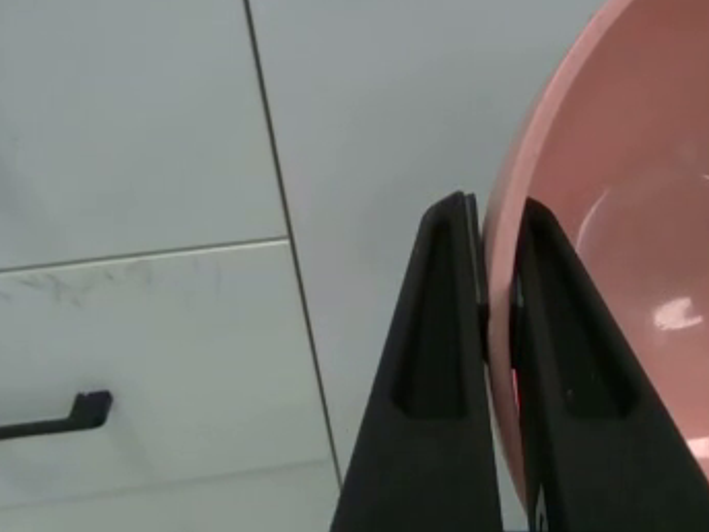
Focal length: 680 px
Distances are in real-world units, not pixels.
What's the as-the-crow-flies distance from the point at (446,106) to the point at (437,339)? 10.8 inches
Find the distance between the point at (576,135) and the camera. 5.4 inches
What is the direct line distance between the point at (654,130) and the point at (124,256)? 12.7 inches
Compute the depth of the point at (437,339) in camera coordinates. 3.5 inches
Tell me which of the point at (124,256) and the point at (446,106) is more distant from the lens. the point at (124,256)
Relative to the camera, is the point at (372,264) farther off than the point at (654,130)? yes
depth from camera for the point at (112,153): 14.0 inches
